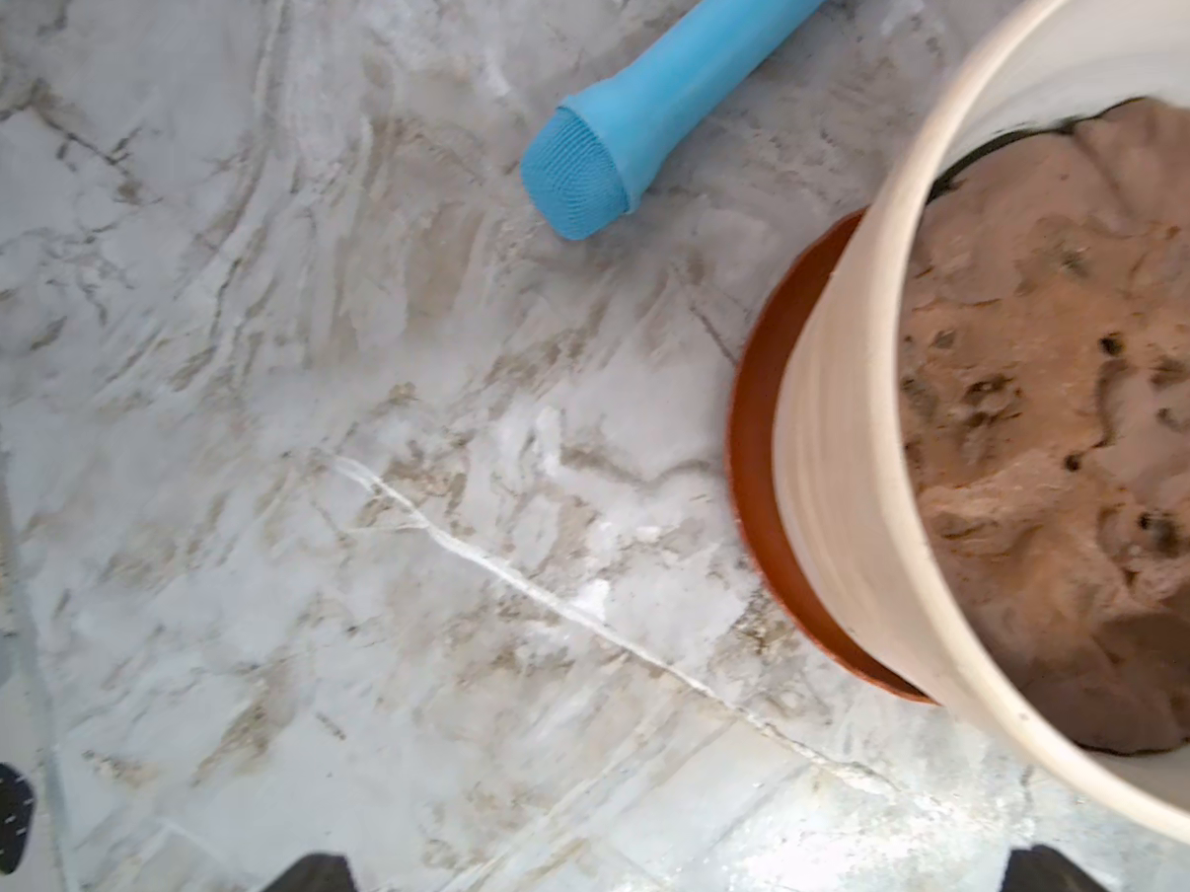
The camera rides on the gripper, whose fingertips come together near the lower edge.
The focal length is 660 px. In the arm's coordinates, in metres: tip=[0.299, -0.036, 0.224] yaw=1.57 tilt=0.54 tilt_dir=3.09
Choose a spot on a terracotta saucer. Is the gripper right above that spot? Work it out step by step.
Terracotta saucer: pixel (750, 467)
Where the gripper would land: (669, 661)
Error right in the image ≈ 0.037 m
Error up in the image ≈ 0.083 m
Image right, in the arm's axes = (cos(yaw), sin(yaw)) = (cos(1.57), sin(1.57)) = (0.001, 1.000)
Image up, in the arm's axes = (-sin(yaw), cos(yaw)) = (-1.000, 0.001)
Move = error right × image right + error up × image up = 0.037 × (0.001, 1.000) + 0.083 × (-1.000, 0.001) = (-0.083, 0.037) m
Goal = tip + move = (0.299, -0.036) + (-0.083, 0.037) = (0.216, 0.001) m
Distance to move = √((-0.083)² + 0.037²) = 0.091 m
Lined up (within 0.02 m)? 0.091 ≥ 0.02, so no
